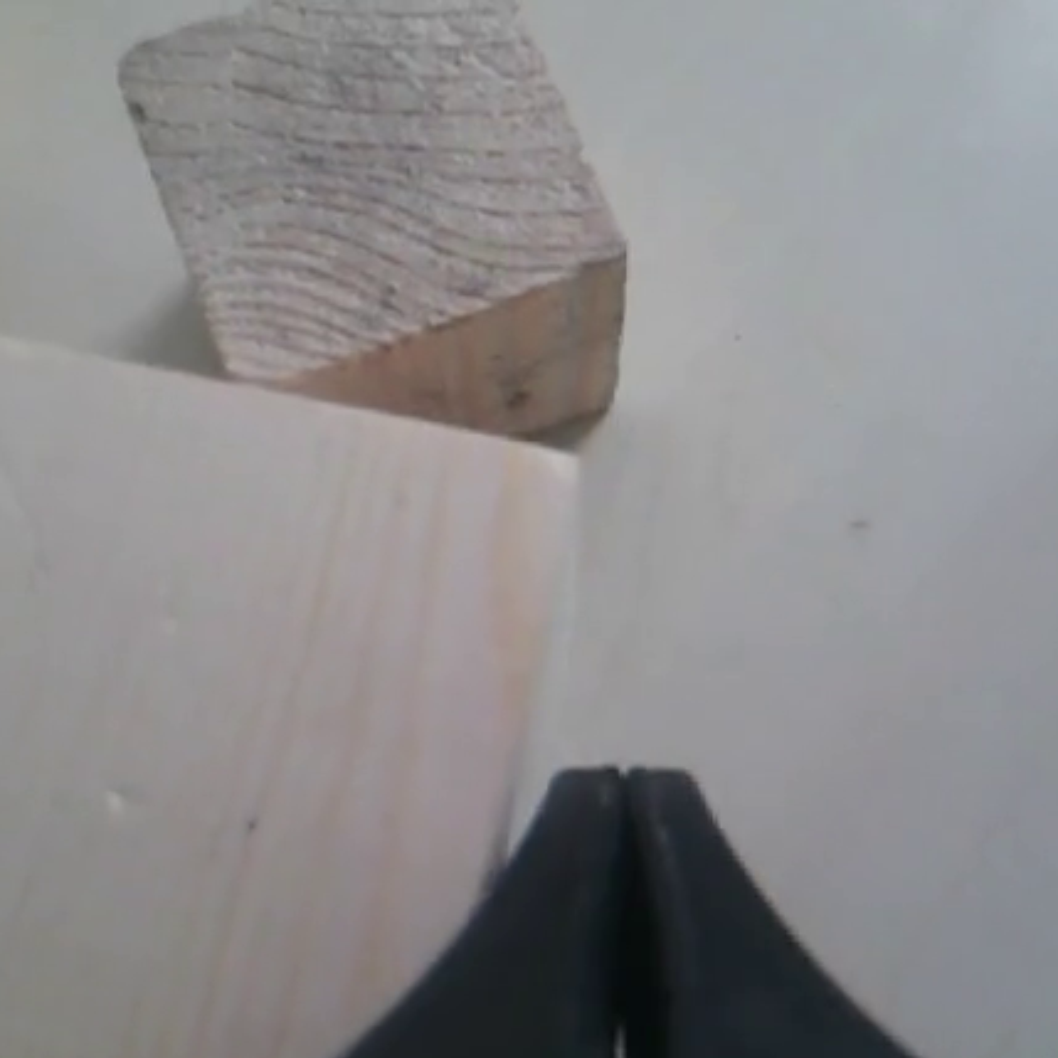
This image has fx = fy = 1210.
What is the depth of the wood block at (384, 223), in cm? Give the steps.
True size ~ 4.7 cm
Edges: (197, 290), (580, 153)
Size in pixels = sqrt((580 - 197)**2 + (290 - 153)**2) = 407 px
Distance from the camera = focal length * true size / size in pixels = 1210 * 4.7 / 407 = 14.0 cm
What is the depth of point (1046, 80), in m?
0.207
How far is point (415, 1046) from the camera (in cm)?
7.0
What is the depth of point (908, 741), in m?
0.178
